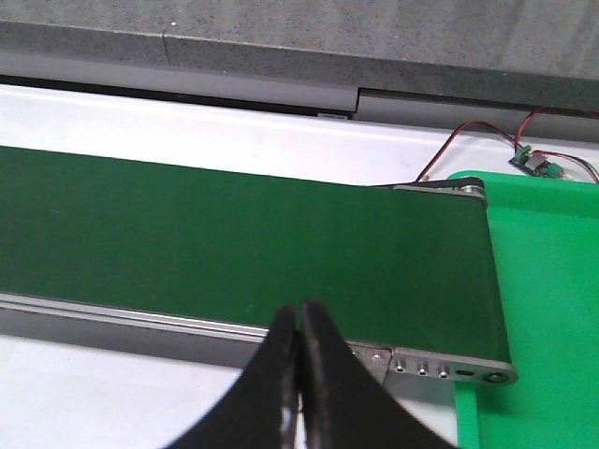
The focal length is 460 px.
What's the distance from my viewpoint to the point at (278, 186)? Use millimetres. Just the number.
401
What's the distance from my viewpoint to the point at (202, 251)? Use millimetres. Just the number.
352
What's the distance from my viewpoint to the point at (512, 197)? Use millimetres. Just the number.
471
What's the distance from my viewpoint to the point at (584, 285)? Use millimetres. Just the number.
416
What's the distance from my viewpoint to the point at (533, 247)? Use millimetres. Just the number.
445
